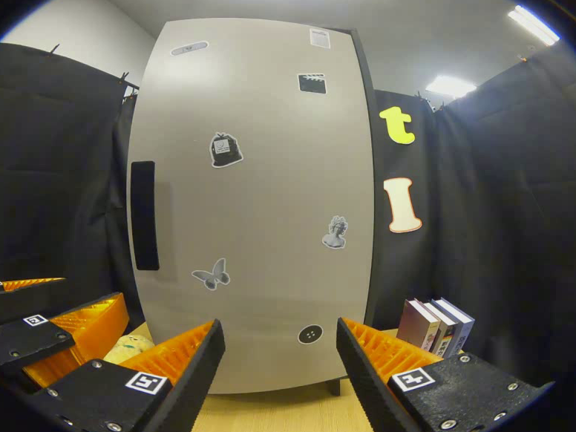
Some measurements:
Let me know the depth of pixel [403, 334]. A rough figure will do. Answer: Roughly 55 cm.
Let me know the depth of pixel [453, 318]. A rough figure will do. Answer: Roughly 40 cm.
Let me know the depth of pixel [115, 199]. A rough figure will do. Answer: Roughly 83 cm.
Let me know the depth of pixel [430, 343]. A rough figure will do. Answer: Roughly 42 cm.
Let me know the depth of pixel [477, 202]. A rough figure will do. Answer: Roughly 84 cm.
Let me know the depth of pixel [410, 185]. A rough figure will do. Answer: Roughly 107 cm.
